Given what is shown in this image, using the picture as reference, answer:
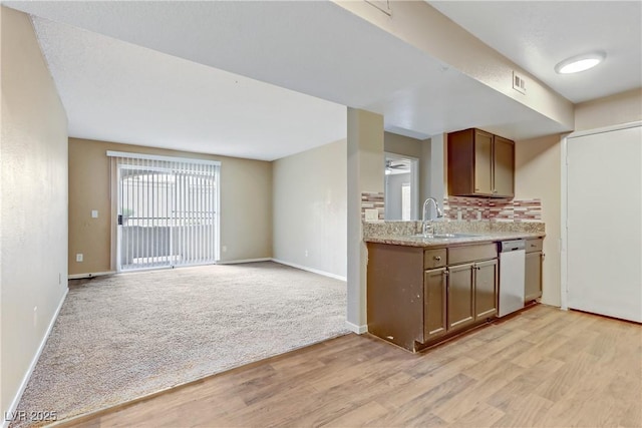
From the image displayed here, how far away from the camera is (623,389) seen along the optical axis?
1903mm

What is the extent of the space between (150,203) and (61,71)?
340 cm

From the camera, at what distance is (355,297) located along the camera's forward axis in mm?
2859

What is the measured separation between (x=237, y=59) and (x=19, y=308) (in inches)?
79.7

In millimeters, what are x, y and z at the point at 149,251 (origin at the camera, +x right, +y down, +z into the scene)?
(-3327, 722, 5926)

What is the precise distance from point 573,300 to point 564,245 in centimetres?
62

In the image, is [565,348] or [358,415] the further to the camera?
[565,348]

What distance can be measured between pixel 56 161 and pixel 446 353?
419 cm

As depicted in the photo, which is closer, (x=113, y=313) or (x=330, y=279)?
(x=113, y=313)

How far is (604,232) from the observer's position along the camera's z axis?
3.22 metres

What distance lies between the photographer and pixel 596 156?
327 cm

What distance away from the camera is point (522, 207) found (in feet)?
12.9

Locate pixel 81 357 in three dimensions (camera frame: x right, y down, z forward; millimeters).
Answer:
(-1821, 1092, 2318)

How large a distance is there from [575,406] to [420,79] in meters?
2.22

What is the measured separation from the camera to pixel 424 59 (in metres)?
1.87

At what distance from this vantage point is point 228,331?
287 cm

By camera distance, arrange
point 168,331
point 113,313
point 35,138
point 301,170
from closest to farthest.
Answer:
point 35,138 → point 168,331 → point 113,313 → point 301,170

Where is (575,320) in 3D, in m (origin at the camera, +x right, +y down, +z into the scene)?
(2.64, 1.10, 3.16)

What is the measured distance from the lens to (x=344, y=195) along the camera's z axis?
5.19 metres

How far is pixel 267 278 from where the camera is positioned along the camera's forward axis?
5.32 m

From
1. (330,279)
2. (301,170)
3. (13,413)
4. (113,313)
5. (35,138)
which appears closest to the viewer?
(13,413)

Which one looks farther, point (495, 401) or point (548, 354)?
point (548, 354)

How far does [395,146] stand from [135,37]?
10.3 ft
